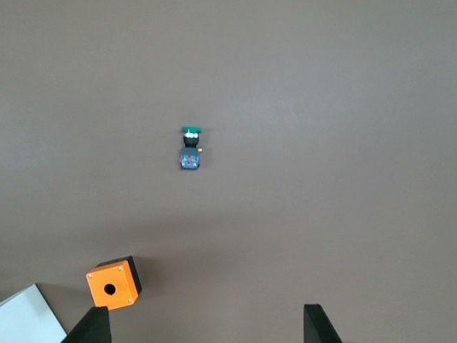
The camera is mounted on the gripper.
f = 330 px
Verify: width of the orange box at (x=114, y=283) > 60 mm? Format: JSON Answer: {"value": true}
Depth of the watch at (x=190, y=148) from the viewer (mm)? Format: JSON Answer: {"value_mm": 622}
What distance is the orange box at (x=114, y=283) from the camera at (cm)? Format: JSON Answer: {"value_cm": 61.0}
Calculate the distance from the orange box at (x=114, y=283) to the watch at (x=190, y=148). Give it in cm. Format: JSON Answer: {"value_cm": 28.8}
